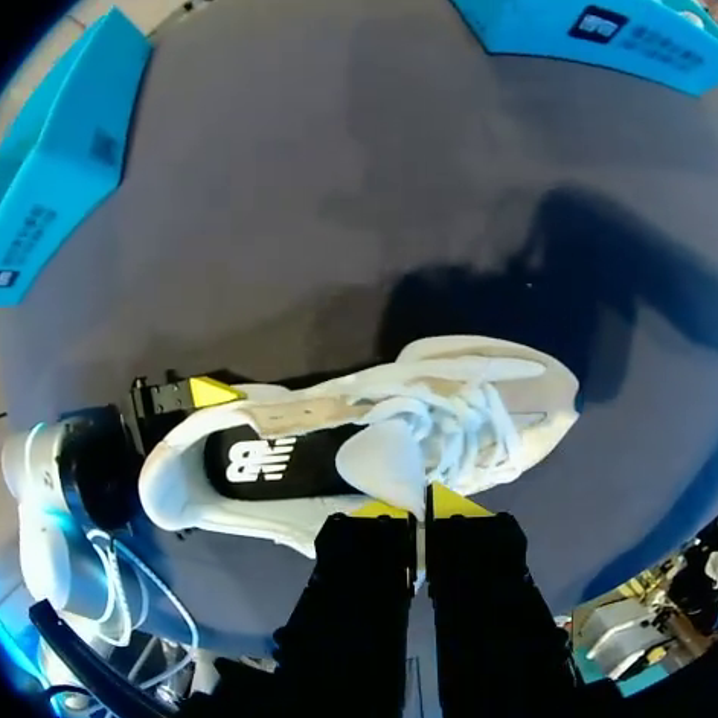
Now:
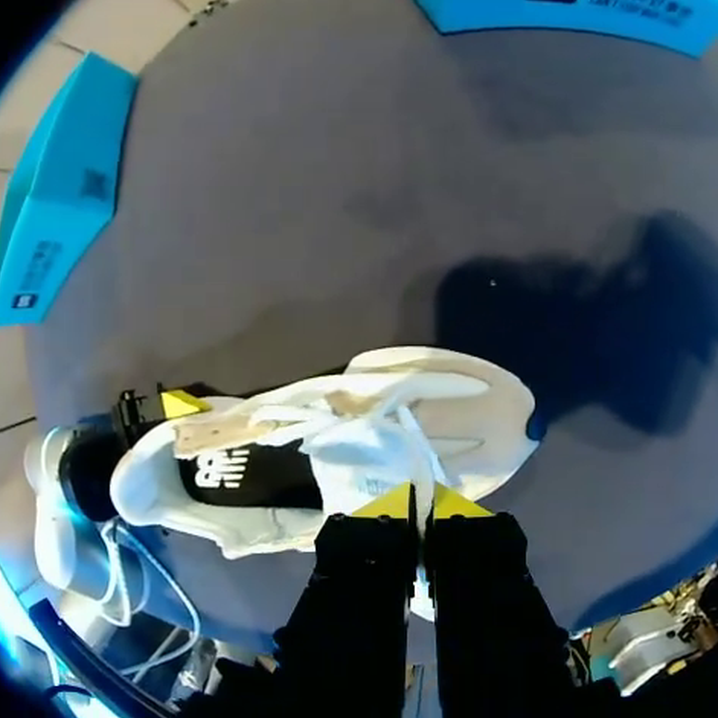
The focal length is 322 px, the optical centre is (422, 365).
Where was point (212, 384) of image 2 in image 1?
[238, 372]
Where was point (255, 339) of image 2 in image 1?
[296, 324]
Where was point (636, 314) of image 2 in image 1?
[634, 316]
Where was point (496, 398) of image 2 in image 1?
[549, 379]
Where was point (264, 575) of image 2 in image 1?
[282, 577]
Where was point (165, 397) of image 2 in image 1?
[194, 383]
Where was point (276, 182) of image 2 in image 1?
[325, 169]
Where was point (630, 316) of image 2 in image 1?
[630, 317]
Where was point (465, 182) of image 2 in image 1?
[506, 194]
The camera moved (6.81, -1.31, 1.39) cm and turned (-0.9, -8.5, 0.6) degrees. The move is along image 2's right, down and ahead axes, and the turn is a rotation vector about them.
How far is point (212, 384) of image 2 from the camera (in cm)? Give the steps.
Match in image 1: (238, 372)
Lens distortion: too large to triangulate
Estimated depth ~ 23.1 cm
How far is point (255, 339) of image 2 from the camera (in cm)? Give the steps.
Match in image 1: (296, 324)
Lens distortion: too large to triangulate
Estimated depth ~ 22.2 cm
